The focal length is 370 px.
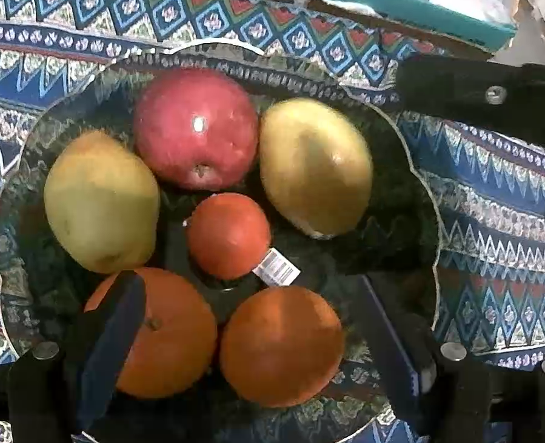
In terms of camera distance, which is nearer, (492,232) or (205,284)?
(205,284)

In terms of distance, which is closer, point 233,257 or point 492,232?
point 233,257

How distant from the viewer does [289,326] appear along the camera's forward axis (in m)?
0.161

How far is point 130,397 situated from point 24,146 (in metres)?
0.148

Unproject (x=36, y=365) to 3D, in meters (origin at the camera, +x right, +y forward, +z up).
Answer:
(-0.051, 0.066, -0.034)

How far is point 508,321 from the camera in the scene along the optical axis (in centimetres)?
25.4

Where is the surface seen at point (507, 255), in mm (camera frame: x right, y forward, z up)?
(203, 276, -35)

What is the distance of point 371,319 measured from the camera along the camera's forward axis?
10.0cm

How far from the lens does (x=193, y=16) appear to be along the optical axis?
259mm

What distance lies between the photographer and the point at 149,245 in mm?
181

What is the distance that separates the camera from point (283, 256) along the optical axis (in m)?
0.233

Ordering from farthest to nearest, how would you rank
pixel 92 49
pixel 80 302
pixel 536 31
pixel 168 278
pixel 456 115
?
pixel 536 31 > pixel 92 49 > pixel 80 302 > pixel 168 278 > pixel 456 115

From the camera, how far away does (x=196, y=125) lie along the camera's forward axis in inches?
7.07

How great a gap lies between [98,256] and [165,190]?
2.89 inches

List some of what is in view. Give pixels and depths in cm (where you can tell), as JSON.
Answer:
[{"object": "red apple", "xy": [196, 128], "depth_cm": 18.0}, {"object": "sticker", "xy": [277, 268], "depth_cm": 22.8}, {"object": "dark glass bowl", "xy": [414, 206]}]

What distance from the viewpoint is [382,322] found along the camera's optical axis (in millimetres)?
93

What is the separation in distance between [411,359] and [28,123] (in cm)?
26.7

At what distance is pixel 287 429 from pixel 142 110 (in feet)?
0.645
